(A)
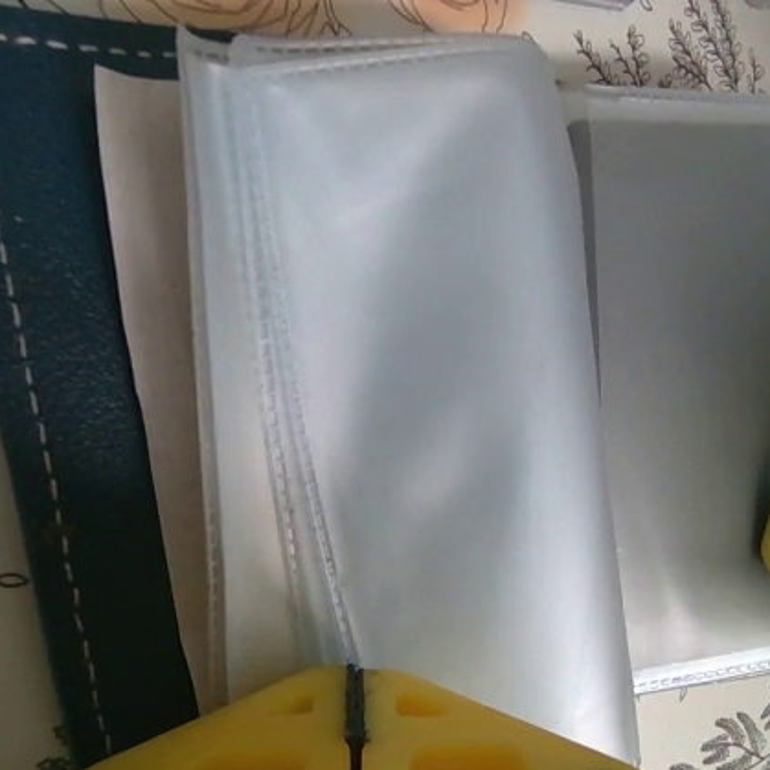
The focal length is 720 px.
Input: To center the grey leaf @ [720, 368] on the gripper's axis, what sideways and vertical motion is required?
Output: right 0.059 meters; up 0.033 meters
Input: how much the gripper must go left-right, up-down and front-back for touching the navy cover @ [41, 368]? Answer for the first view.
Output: left 0.034 meters; up 0.046 meters; forward 0.002 meters
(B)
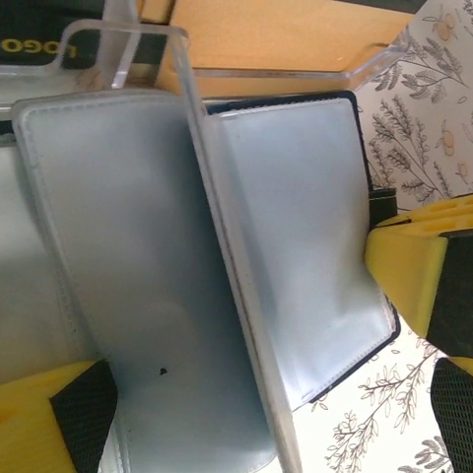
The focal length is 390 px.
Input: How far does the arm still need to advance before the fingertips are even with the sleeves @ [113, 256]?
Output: 0.010 meters
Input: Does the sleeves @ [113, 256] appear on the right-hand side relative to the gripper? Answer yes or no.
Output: no
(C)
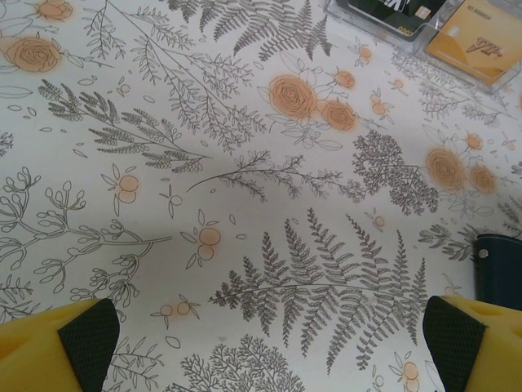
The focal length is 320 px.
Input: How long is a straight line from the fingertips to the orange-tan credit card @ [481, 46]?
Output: 0.345 meters
